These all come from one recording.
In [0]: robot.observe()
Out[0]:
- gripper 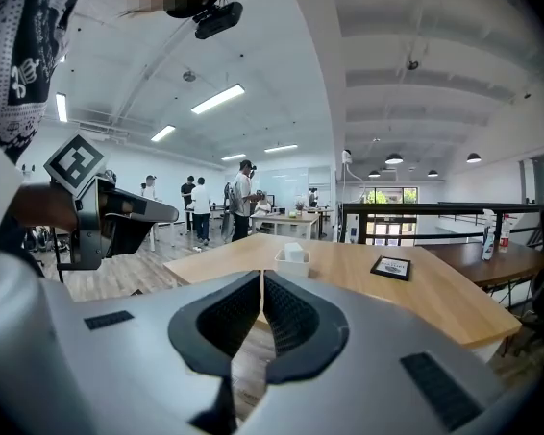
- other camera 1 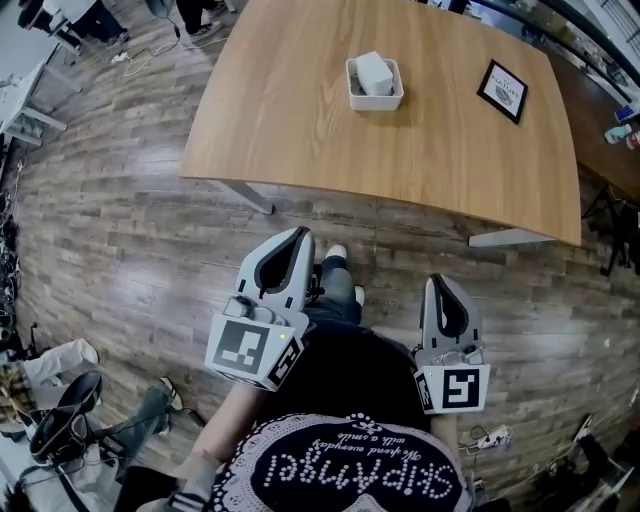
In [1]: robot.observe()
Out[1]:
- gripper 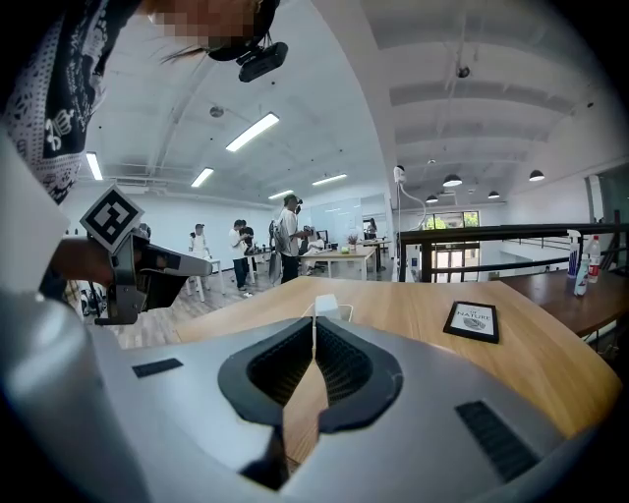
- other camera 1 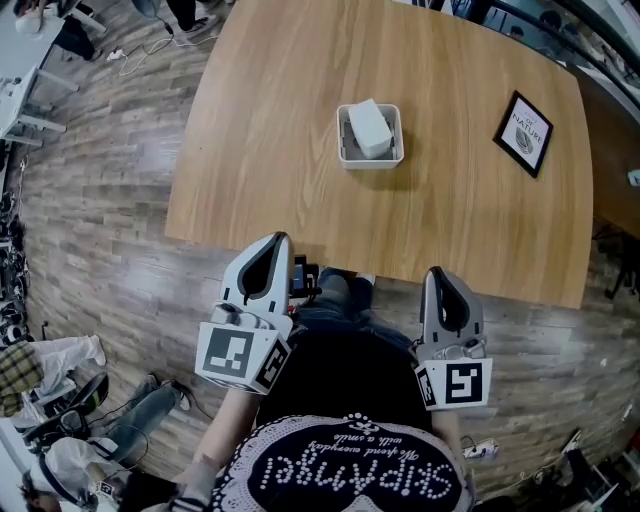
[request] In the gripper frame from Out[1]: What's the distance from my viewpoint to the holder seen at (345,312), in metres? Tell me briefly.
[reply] It's roughly 0.41 m from the lens.
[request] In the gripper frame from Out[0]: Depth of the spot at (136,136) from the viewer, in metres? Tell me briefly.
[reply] The depth is 3.27 m.
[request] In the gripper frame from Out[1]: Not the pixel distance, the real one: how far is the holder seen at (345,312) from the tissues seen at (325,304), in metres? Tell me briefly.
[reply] Just about 0.09 m.
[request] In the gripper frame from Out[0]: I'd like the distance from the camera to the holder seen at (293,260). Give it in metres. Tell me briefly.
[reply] Its depth is about 0.51 m.
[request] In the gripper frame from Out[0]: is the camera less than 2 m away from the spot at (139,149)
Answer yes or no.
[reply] no
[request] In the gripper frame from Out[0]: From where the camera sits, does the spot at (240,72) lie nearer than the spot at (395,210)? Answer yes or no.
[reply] no
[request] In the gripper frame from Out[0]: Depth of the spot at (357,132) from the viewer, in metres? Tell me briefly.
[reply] Maybe 4.00 m.
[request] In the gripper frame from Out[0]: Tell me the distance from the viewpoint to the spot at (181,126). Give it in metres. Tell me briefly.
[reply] 3.80 m, roughly.
